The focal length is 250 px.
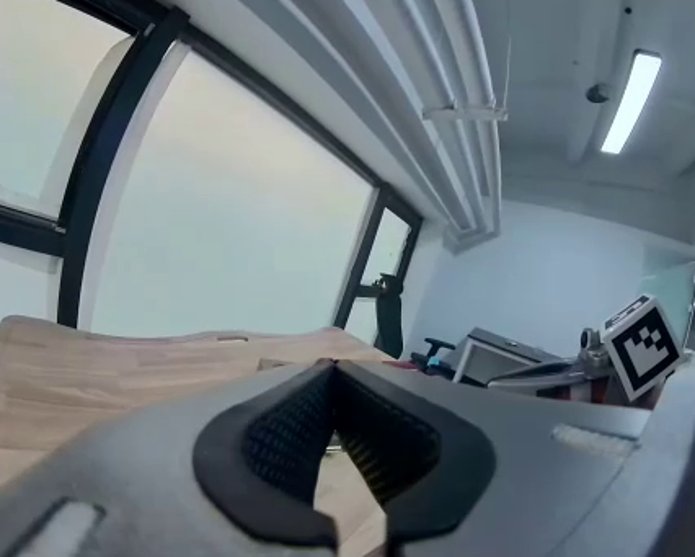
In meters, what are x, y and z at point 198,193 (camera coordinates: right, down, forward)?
(-0.629, -0.346, 0.887)

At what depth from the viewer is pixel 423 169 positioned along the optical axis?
1.71m

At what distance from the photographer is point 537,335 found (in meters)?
2.69

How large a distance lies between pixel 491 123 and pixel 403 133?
534mm

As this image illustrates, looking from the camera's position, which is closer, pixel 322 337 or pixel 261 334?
pixel 261 334

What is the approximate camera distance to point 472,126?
122.3 centimetres

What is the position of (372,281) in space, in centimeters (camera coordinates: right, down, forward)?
(23.1, 3.2, 225.1)

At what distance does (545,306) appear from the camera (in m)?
2.68

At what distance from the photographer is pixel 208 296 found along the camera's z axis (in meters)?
1.09

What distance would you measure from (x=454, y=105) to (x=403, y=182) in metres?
0.73

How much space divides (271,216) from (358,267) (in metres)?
0.87

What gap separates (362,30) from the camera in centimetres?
69.1

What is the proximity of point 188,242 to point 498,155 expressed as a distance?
5.883 ft

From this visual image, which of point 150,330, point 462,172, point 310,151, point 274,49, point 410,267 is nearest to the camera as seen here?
point 274,49

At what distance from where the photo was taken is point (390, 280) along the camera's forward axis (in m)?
1.81

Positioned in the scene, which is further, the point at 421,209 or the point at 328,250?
the point at 421,209

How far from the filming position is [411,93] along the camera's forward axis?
101.6 cm
